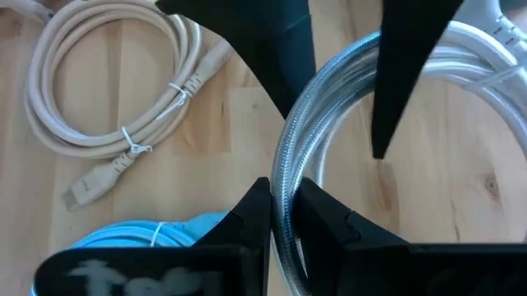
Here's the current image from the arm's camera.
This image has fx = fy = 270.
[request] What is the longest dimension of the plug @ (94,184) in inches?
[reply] 2.4 inches.
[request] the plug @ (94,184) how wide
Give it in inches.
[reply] 0.7 inches.
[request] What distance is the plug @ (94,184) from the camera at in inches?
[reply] 7.3 inches.
